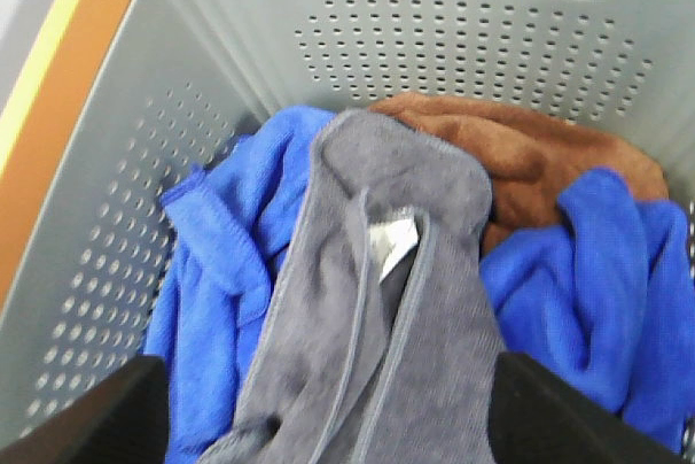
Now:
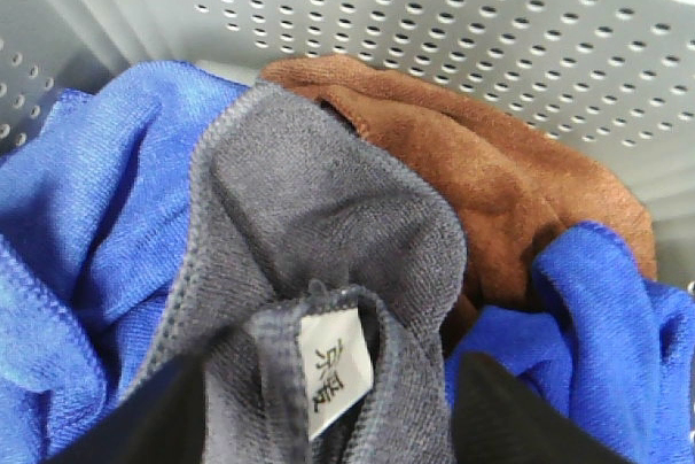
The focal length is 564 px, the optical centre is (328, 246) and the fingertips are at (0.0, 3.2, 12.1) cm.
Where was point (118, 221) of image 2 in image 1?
[273, 197]
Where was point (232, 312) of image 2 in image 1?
[335, 224]
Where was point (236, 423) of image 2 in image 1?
[341, 283]
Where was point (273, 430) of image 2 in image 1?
[360, 280]
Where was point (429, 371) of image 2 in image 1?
[461, 250]
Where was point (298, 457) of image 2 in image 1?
[373, 284]
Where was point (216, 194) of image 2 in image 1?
[325, 167]
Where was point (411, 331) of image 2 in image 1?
[450, 230]
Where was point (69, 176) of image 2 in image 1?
[246, 171]
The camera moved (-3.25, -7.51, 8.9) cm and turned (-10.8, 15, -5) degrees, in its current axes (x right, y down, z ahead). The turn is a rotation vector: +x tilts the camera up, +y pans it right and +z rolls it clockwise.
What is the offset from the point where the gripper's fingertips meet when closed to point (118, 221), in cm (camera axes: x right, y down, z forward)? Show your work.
In image 1: (273, 197)
Lens distortion: small
Without the rotation = (273, 197) rotated by (10.8, -15, 5) degrees = (121, 67)
Parallax in y = 67 - 221 = -154 px
Pixels from centre = 67 - 246 = -179 px
Depth = (focal length * move down - pixels from centre * move ahead) / parallax = (564 * (-7.51) - (-179) * 8.9) / (-154) = (-4235.64 - (-1593.1)) / (-154) = -2642.54 / (-154) = 17.2 cm
Right of the camera = (x - centre x) * depth / focal length = (118 - 328) * 17.2 / 564 = -6.4 cm
Down from the camera = (y - centre y) * depth / focal length = (221 - 246) * 17.2 / 564 = -0.8 cm
From the fingertips = (right, down, depth) - fingertips = (-6.4, -0.8, 17.2) - (0.0, 3.2, 12.1) = (-6.4, -4.0, 5.1) cm
Between the fingers? no
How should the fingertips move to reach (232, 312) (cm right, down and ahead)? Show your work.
In image 1: (335, 224)
Lens distortion: small
Without the rotation = (335, 224) rotated by (10.8, -15, 5) degrees = (189, 106)
Parallax in y = 106 - 312 = -206 px
Pixels from centre = 106 - 246 = -140 px
Depth = (focal length * move down - pixels from centre * move ahead) / parallax = (564 * (-7.51) - (-140) * 8.9) / (-206) = (-4235.64 - (-1246)) / (-206) = -2989.64 / (-206) = 14.5 cm
Right of the camera = (x - centre x) * depth / focal length = (232 - 328) * 14.5 / 564 = -2.5 cm
Down from the camera = (y - centre y) * depth / focal length = (312 - 246) * 14.5 / 564 = 1.7 cm
From the fingertips = (right, down, depth) - fingertips = (-2.5, 1.7, 14.5) - (0.0, 3.2, 12.1) = (-2.5, -1.5, 2.4) cm
Between the fingers? no
